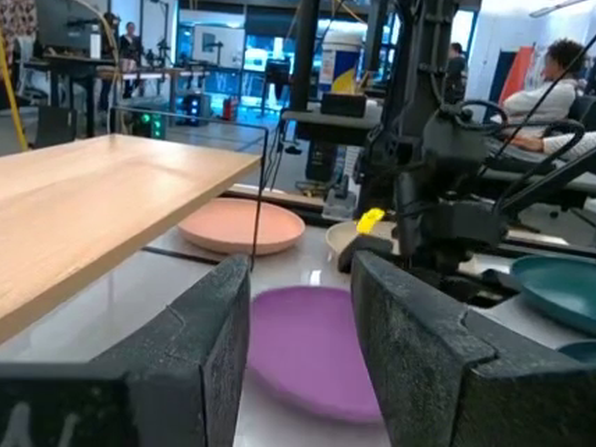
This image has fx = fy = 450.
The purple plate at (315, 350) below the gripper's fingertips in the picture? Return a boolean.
True
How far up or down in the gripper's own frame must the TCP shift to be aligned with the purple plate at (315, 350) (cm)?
down 21.8
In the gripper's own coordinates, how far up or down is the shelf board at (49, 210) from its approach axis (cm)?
down 5.4
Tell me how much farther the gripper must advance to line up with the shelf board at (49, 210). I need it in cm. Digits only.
18.3
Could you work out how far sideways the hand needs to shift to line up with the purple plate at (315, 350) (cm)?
right 4.0
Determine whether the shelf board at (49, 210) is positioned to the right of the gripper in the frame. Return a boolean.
False
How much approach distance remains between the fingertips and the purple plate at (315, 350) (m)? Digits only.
0.250
